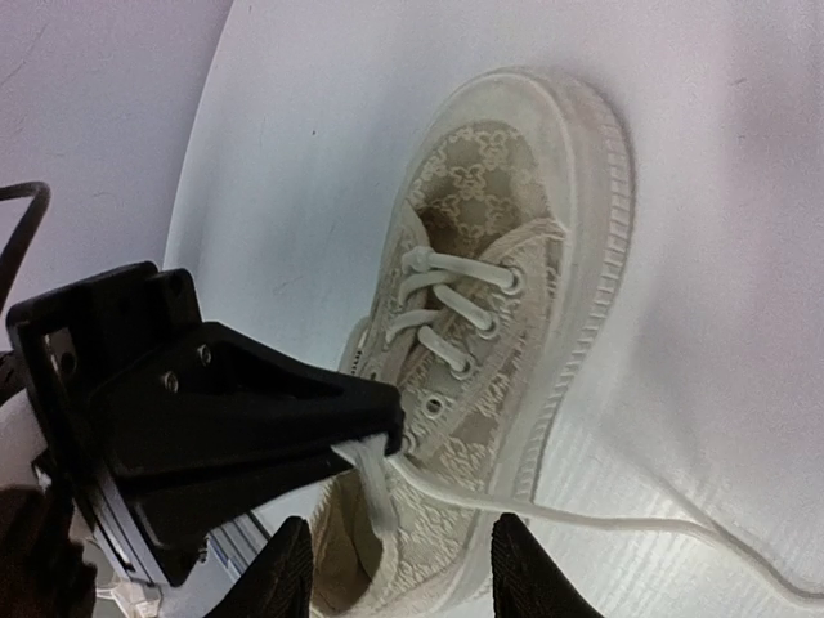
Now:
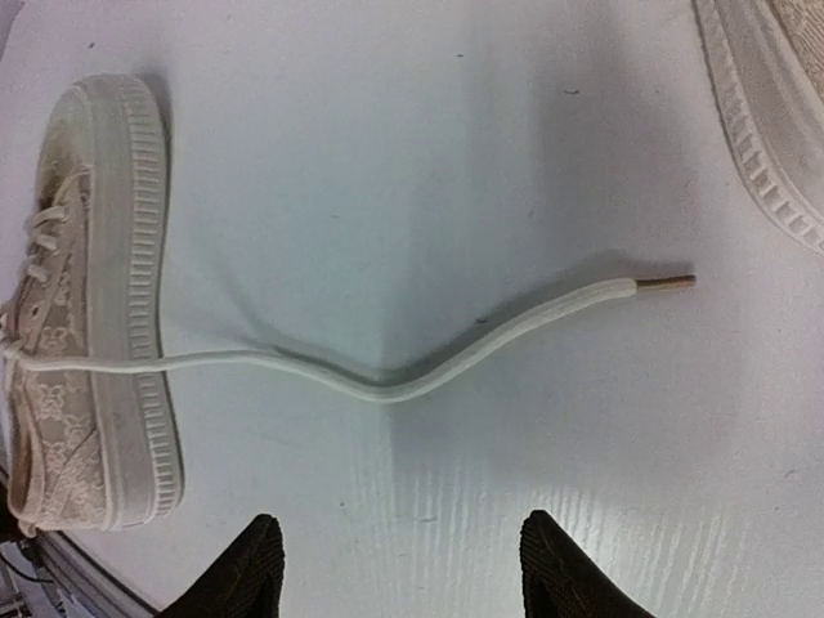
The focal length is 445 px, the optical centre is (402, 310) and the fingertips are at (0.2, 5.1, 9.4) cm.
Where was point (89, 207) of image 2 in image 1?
[556, 293]
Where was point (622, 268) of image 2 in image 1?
out of view
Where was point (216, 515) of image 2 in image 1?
out of view
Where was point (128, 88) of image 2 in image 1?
[606, 127]
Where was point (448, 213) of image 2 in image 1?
out of view
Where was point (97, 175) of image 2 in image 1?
[575, 250]
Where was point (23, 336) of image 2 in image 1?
[410, 437]
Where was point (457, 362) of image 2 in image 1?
out of view
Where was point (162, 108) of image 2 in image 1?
[631, 175]
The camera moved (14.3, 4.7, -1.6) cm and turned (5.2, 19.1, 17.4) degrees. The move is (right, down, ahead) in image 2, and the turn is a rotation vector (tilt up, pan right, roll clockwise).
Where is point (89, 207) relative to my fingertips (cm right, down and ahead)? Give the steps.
Same point in image 1: (556, 293)
Lens distortion: too large to triangulate
Depth ≈ 16.2 cm
Right of the camera ≈ -14.1 cm
Down from the camera ≈ -4.6 cm
From the fingertips = (right, down, depth) - fingertips = (-14.1, -4.6, 16.2) - (0.2, 5.1, 9.4) = (-14.3, -9.7, 6.8) cm
If I closed now, would that point be between the fingertips? no
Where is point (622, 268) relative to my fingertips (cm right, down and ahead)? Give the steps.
Same point in image 1: out of view, so can't triangulate
Depth ≈ 11.8 cm
Right of the camera ≈ 6.4 cm
Down from the camera ≈ -1.2 cm
From the fingertips = (right, down, depth) - fingertips = (6.4, -1.2, 11.8) - (0.2, 5.1, 9.4) = (6.2, -6.3, 2.4) cm
If I closed now, would that point be between the fingertips? no
